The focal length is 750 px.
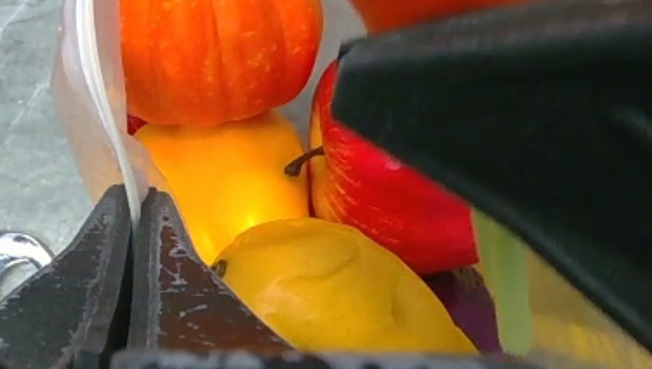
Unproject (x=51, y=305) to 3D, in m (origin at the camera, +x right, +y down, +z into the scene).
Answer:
(-0.032, 0.014, 0.084)

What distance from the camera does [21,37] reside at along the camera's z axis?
35.6 centimetres

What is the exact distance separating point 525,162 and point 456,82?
0.040ft

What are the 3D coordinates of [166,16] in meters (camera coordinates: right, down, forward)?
(-0.049, -0.051, 0.222)

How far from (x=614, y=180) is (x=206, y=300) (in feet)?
0.153

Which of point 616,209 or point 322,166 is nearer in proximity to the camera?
point 616,209

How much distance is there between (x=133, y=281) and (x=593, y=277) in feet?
0.182

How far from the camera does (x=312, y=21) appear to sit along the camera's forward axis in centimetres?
23.9

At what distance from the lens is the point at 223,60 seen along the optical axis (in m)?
0.227

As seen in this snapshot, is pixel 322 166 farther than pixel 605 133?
Yes

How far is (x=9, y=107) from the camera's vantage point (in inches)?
13.69

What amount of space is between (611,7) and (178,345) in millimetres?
53

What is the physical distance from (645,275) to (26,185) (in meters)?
0.306

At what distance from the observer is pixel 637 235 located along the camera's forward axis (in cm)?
9.0

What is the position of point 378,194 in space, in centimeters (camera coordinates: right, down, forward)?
(1.4, 0.2, 22.4)

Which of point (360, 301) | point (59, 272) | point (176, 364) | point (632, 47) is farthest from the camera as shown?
point (360, 301)

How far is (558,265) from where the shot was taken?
0.098 m

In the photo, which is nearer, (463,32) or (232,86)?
(463,32)

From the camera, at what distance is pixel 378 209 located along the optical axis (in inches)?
8.85

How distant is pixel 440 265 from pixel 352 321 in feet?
0.207

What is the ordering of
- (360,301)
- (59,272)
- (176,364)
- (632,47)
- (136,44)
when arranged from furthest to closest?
1. (136,44)
2. (360,301)
3. (59,272)
4. (632,47)
5. (176,364)

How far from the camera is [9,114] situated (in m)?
0.347

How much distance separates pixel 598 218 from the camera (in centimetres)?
9.1
